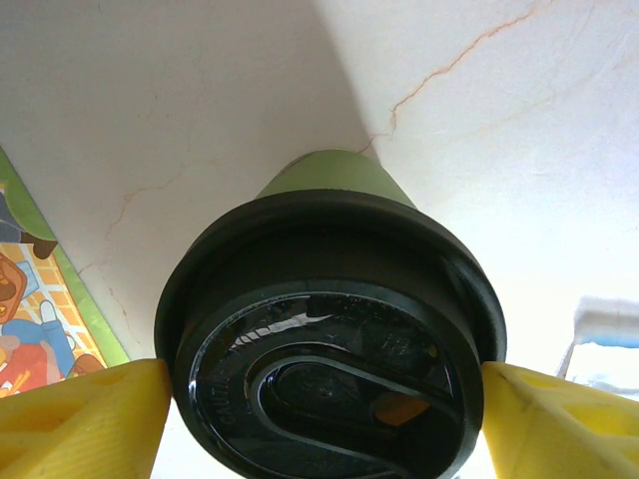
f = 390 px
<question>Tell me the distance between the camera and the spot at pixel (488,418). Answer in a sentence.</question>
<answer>The camera depth at the spot at pixel (488,418) is 8.8 cm.</answer>
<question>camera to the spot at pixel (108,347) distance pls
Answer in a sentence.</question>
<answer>From the viewpoint of this photo, the spot at pixel (108,347) is 24.5 cm away.</answer>
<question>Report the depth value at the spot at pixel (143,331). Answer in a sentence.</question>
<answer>The z-distance from the camera to the spot at pixel (143,331) is 24.2 cm.</answer>
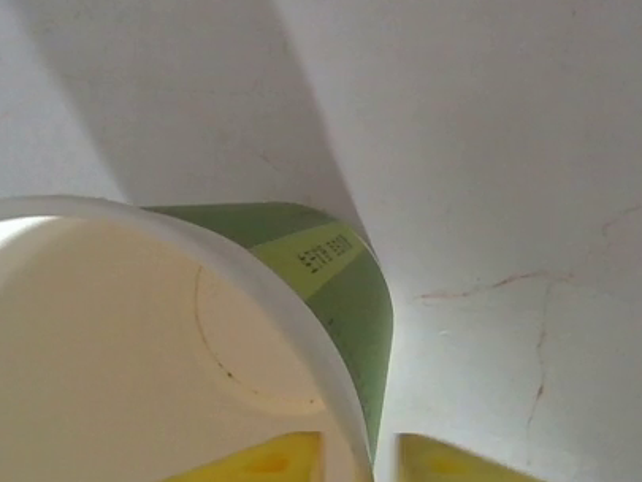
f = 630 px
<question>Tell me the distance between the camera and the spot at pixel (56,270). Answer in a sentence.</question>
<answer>The camera depth at the spot at pixel (56,270) is 12.4 cm.</answer>
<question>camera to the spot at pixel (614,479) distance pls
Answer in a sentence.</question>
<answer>From the viewpoint of this photo, the spot at pixel (614,479) is 17.8 cm away.</answer>
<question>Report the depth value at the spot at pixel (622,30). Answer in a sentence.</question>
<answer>The z-distance from the camera to the spot at pixel (622,30) is 15.8 cm.</answer>
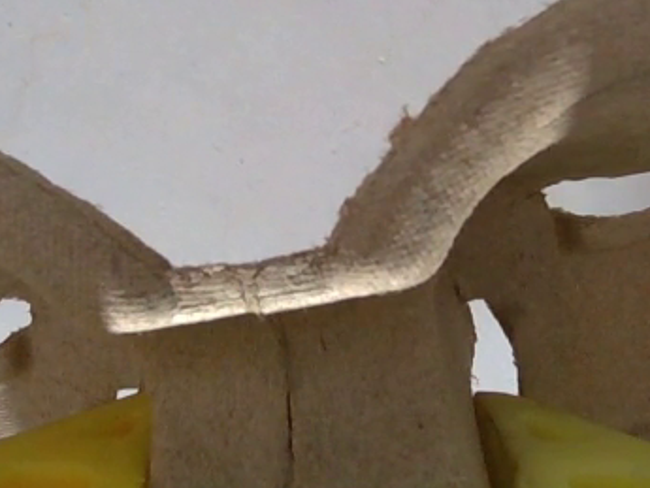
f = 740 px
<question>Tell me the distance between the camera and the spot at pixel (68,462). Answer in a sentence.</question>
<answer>The camera depth at the spot at pixel (68,462) is 7.5 cm.</answer>
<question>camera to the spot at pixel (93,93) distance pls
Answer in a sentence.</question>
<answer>From the viewpoint of this photo, the spot at pixel (93,93) is 28.1 cm away.</answer>
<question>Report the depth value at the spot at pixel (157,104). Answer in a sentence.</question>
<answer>The z-distance from the camera to the spot at pixel (157,104) is 27.7 cm.</answer>
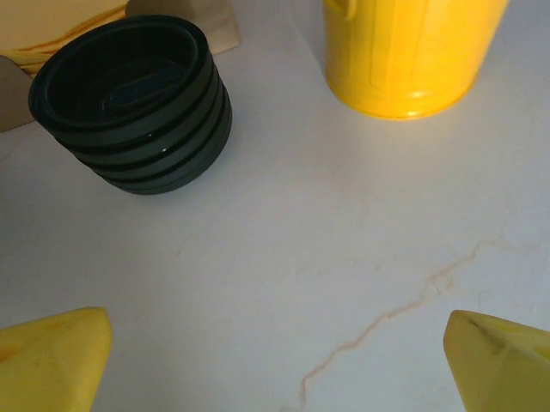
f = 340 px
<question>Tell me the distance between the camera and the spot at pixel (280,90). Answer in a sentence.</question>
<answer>The camera depth at the spot at pixel (280,90) is 22.3 cm.</answer>
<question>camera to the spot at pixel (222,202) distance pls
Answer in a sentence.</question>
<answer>From the viewpoint of this photo, the spot at pixel (222,202) is 19.3 cm away.</answer>
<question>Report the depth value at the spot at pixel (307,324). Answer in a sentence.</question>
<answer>The z-distance from the camera to the spot at pixel (307,324) is 15.6 cm.</answer>
